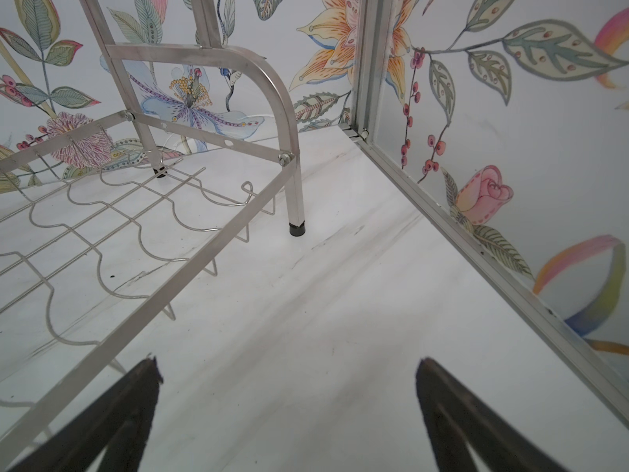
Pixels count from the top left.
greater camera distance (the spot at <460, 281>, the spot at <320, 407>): spot at <460, 281>
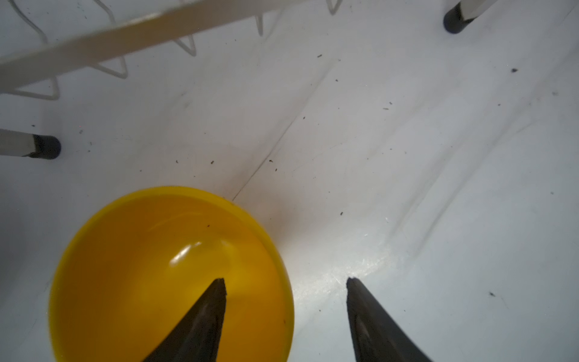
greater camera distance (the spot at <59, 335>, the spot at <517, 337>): spot at <517, 337>
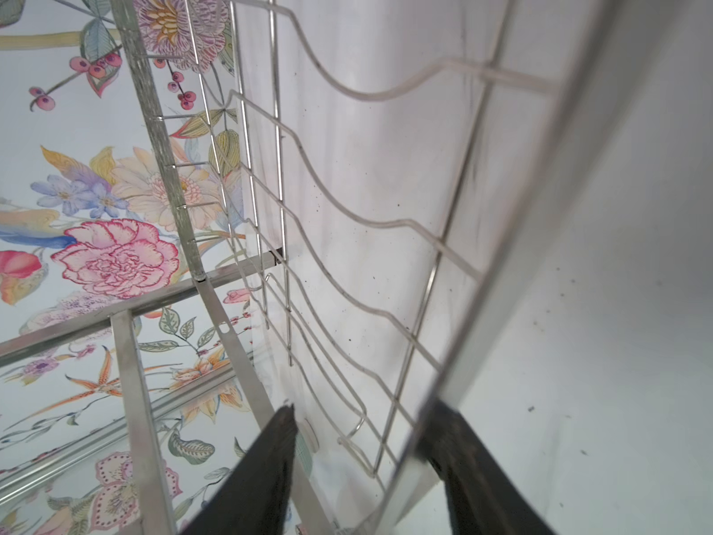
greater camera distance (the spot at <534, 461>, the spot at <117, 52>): spot at <117, 52>
